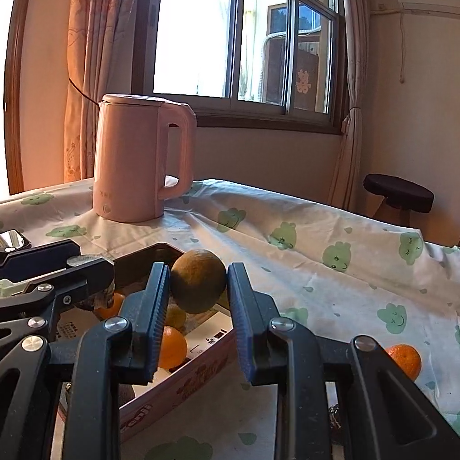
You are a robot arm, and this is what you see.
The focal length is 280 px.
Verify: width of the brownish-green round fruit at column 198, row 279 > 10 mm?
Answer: Yes.
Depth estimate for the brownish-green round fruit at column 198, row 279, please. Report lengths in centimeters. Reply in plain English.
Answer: Looking through the camera, the brownish-green round fruit at column 198, row 279 is about 11.2 cm away.
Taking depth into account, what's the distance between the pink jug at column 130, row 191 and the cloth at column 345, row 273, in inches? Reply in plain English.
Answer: The pink jug at column 130, row 191 and the cloth at column 345, row 273 are 14.5 in apart.
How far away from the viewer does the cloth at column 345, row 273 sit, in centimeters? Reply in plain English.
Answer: The cloth at column 345, row 273 is at a depth of 35.7 cm.
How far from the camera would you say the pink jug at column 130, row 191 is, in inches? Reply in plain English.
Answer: The pink jug at column 130, row 191 has a depth from the camera of 18.4 in.
